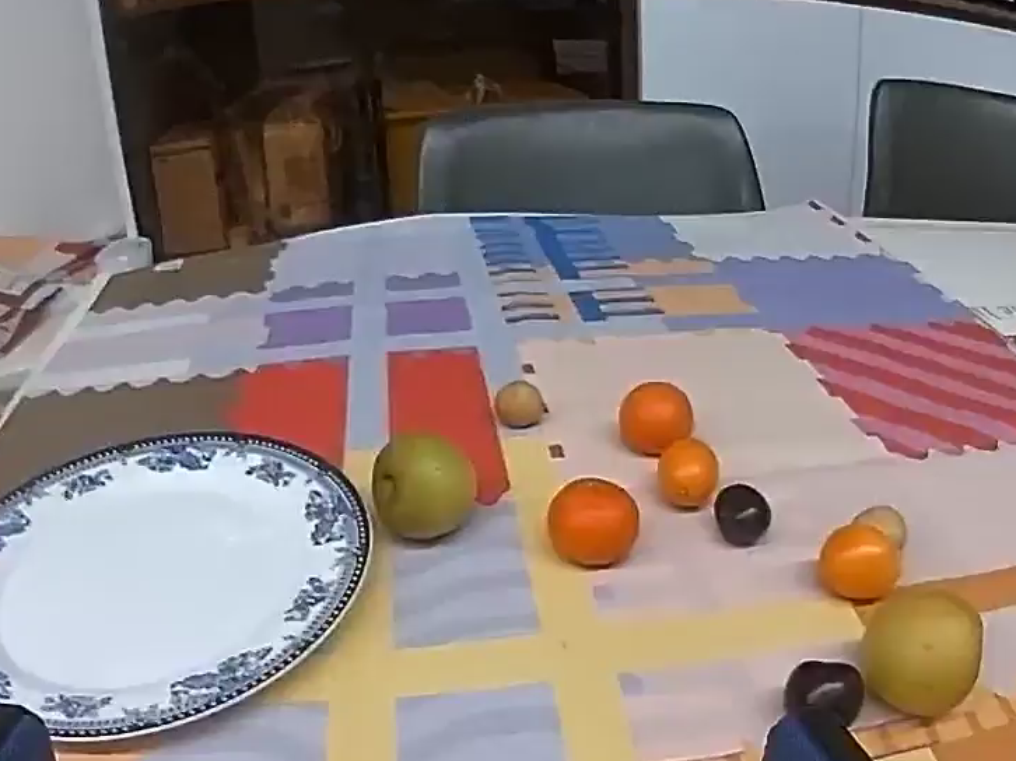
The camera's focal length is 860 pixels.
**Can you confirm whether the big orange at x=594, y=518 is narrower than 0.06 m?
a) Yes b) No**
a

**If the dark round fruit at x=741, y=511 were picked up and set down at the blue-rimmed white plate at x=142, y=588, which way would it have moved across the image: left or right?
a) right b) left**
b

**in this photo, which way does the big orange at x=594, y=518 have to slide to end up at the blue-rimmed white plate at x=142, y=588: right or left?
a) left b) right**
a

